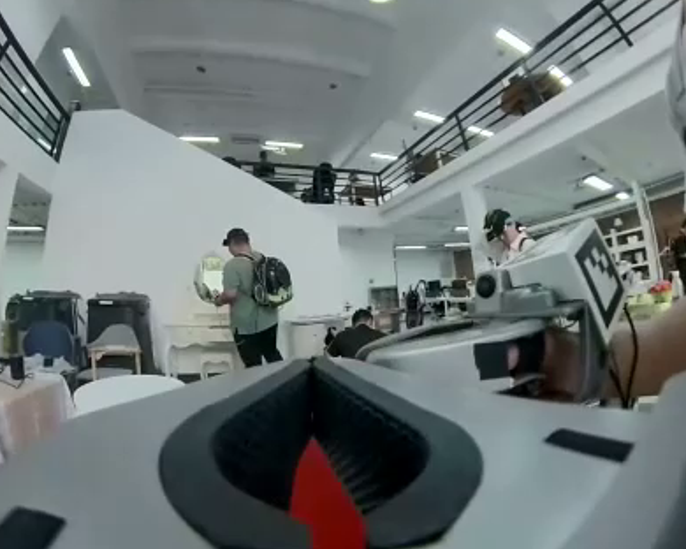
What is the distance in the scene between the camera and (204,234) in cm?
253.0

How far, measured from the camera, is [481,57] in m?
3.476

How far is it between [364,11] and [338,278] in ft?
12.882

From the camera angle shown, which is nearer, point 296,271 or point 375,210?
point 296,271

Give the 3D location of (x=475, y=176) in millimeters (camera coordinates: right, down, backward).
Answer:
(1801, -1260, -3245)

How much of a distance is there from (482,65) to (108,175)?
5978 millimetres

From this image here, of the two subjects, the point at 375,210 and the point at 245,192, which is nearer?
the point at 245,192

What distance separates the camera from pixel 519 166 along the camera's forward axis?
9.332 ft

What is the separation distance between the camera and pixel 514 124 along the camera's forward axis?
256.0 cm

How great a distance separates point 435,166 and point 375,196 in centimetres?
139.9

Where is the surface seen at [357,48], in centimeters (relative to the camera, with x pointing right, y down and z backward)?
(34.0, -368.9, -346.0)

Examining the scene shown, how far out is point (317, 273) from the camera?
3070 millimetres

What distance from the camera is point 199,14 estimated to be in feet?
7.836

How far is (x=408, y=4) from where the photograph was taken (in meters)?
2.663

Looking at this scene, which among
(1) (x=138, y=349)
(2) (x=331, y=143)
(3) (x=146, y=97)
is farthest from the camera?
(2) (x=331, y=143)

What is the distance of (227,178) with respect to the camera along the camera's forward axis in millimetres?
2687

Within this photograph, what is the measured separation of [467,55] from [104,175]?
565.9 cm

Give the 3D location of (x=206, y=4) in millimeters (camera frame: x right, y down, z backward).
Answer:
(-1822, -3749, -2272)

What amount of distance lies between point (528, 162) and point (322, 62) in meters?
3.565

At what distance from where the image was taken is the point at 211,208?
2.584 meters

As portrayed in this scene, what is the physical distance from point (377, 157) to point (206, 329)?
5.246 m

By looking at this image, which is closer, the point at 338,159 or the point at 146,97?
the point at 146,97

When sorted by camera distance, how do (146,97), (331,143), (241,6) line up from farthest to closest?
1. (331,143)
2. (146,97)
3. (241,6)
